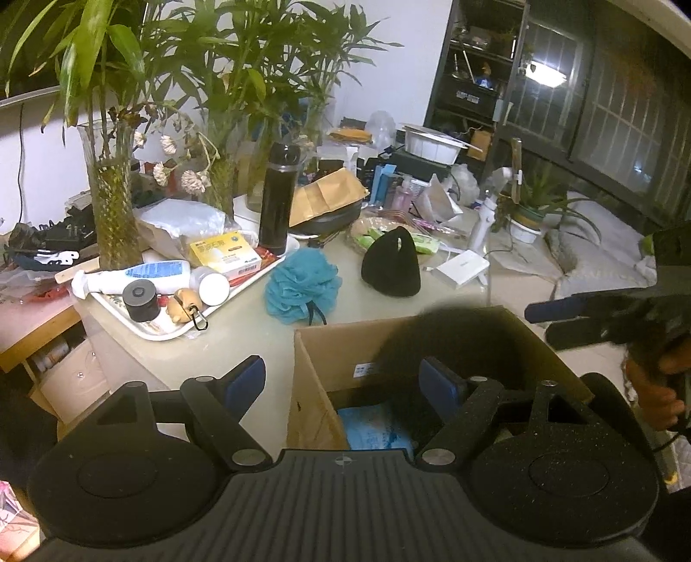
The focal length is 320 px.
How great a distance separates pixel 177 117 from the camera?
32.3cm

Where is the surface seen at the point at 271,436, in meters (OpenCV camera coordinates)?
(-0.085, 0.178, 0.350)

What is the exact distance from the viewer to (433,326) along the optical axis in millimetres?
326

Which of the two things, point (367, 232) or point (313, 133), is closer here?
point (367, 232)

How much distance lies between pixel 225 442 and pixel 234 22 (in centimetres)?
67.7

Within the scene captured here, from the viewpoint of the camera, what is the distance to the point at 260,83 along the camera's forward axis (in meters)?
0.477

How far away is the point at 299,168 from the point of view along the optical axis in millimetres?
609

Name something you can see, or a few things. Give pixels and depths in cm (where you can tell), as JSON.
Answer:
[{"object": "dark blurred mass", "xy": [436, 333], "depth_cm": 33.2}, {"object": "black knit hat", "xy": [391, 264], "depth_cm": 65.5}, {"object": "tall black flask", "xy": [279, 199], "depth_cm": 62.2}, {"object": "blue mesh bath pouf", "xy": [300, 281]}, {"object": "table", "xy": [242, 329], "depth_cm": 48.6}, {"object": "open cardboard box", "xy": [320, 359]}]

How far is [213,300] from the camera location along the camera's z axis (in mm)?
478

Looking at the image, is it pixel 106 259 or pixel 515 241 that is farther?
pixel 515 241

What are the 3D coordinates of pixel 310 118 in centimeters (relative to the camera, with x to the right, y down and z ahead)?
(-10.4, -55.5, 94.8)

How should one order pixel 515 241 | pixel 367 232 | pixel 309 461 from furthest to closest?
pixel 515 241, pixel 367 232, pixel 309 461

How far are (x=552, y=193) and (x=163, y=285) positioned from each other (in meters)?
2.176

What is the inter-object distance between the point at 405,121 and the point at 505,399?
5.659ft

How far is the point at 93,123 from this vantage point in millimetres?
320

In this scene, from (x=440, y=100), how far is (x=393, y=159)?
0.637m

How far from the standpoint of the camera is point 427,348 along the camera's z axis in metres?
0.337

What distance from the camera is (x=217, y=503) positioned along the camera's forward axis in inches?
1.75
